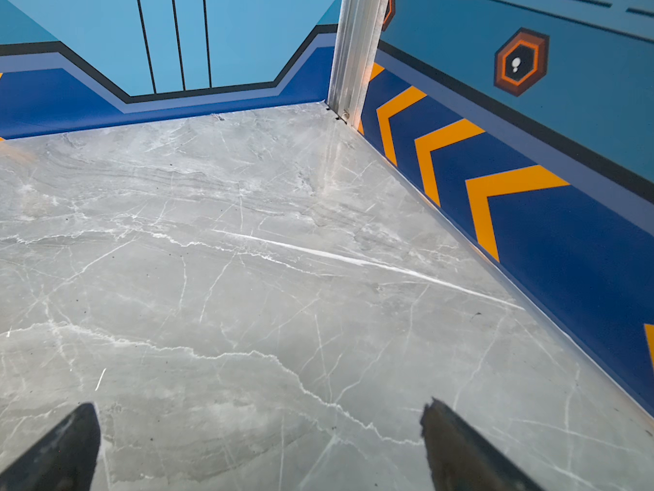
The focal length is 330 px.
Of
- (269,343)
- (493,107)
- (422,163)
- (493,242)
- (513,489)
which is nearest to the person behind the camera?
(513,489)

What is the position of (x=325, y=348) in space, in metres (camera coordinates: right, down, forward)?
(-0.003, 0.059, 0.208)

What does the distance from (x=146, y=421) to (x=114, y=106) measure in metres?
0.371

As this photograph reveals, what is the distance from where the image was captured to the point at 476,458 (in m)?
0.081

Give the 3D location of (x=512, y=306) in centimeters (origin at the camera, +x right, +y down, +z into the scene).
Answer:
(12.5, 3.9, 25.9)

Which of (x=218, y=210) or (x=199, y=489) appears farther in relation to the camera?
(x=218, y=210)

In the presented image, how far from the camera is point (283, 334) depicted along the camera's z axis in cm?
20.8

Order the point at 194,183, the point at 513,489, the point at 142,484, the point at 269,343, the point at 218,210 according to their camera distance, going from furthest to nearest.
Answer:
1. the point at 194,183
2. the point at 218,210
3. the point at 269,343
4. the point at 142,484
5. the point at 513,489

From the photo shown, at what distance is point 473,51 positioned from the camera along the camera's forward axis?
33.6 centimetres

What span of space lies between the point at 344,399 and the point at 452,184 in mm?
275

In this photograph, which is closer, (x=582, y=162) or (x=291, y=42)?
(x=582, y=162)

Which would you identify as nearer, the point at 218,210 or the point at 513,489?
the point at 513,489

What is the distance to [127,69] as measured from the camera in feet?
1.151

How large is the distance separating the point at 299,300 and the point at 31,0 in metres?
0.387

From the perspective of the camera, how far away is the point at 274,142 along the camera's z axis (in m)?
0.367

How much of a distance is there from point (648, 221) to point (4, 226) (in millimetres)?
471

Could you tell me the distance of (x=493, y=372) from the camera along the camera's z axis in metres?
0.221

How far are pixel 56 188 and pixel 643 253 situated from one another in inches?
18.16

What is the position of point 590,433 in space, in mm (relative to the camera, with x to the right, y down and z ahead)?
(136, 93, 207)

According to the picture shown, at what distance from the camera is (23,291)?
189mm

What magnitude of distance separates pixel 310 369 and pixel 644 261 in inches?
9.33

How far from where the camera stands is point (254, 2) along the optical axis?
0.376 meters

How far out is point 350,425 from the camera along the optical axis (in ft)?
0.596
